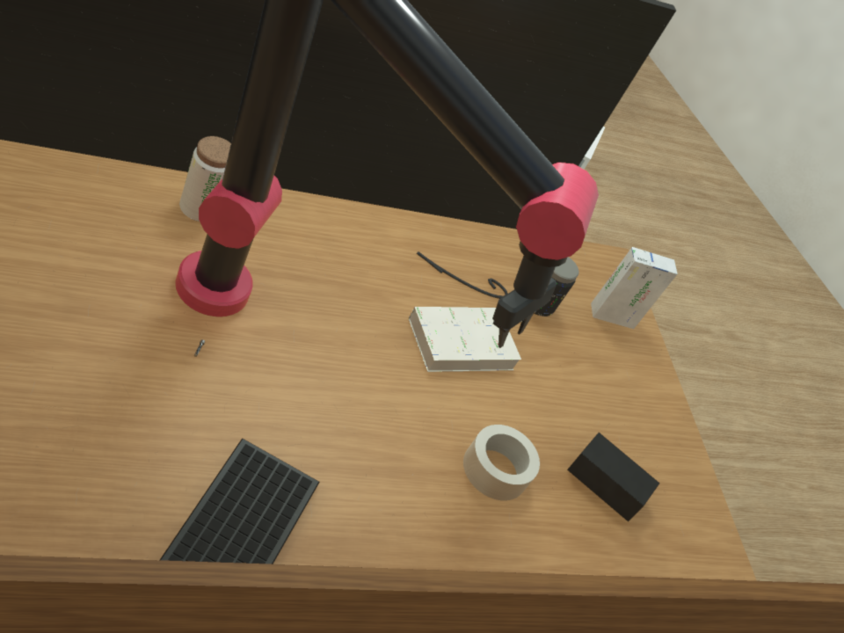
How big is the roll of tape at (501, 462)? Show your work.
Actual size ≈ 10.7 cm
Edges: (473, 441), (529, 483)
Size in pixels = √((529 - 473)² + (483 - 441)²) = 70 px
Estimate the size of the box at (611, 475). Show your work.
Actual size ≈ 12.9 cm
Edges: (582, 451), (645, 503)
Size in pixels = √((645 - 582)² + (503 - 451)²) = 82 px
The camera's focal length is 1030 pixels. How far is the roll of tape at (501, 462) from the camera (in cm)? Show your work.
Depth = focal length · actual size / size in pixels = 1030 · 10.7 / 70 = 157.4 cm
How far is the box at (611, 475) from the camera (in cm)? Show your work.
Depth = focal length · actual size / size in pixels = 1030 · 12.9 / 82 = 162.0 cm
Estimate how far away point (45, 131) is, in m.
2.142
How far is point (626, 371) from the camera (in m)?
1.932
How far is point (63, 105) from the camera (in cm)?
209.9
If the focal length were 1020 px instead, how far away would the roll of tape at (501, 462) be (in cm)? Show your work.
Depth = focal length · actual size / size in pixels = 1020 · 10.7 / 70 = 155.9 cm
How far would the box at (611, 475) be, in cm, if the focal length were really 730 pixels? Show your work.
Depth = focal length · actual size / size in pixels = 730 · 12.9 / 82 = 114.8 cm
